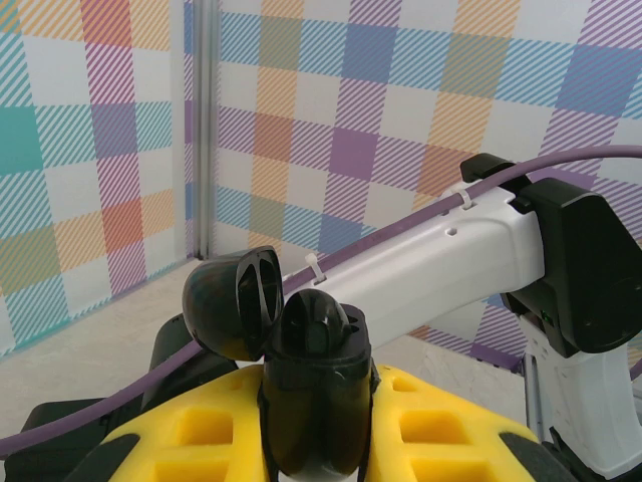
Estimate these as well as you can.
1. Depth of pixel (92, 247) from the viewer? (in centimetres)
69.0 cm
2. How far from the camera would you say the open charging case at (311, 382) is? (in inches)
2.6 in
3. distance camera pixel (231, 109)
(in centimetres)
83.1 cm
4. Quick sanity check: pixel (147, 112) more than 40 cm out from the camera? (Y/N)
Y
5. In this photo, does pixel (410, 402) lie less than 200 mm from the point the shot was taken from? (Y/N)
Y
